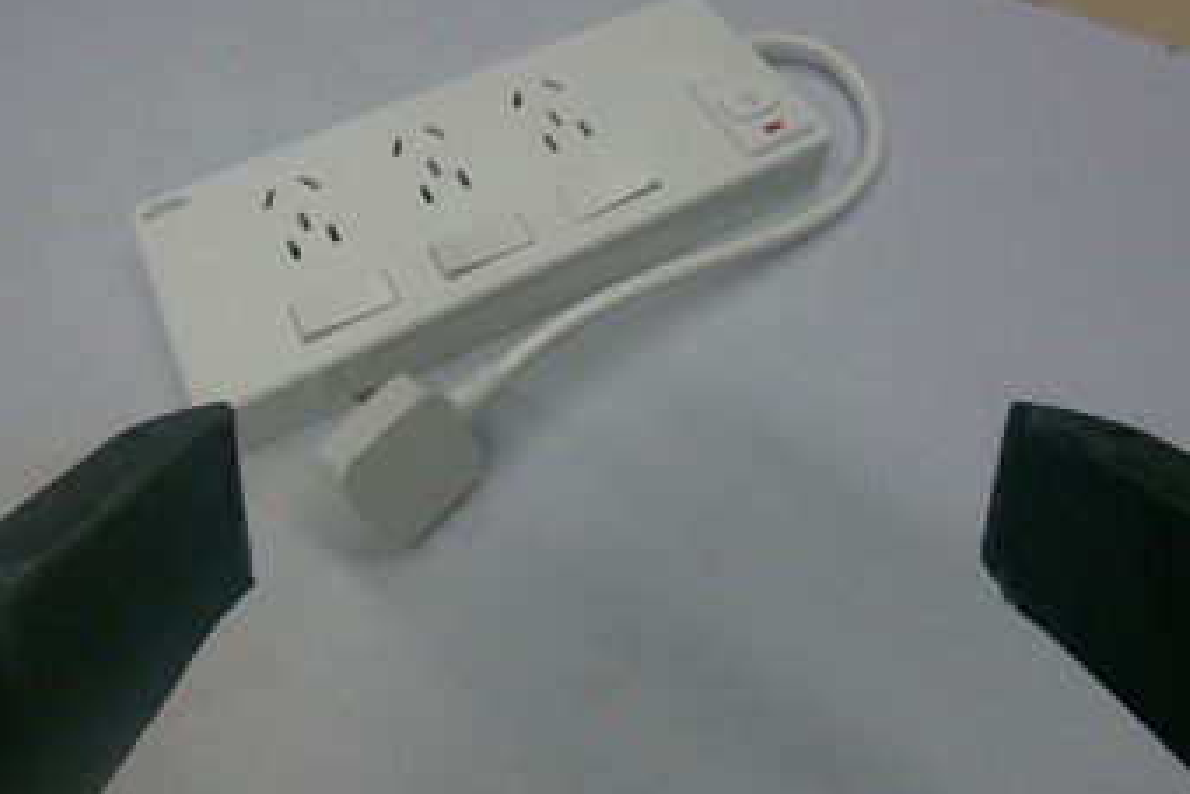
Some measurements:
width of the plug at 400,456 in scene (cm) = 4
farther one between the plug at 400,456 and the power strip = power strip
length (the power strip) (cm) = 21
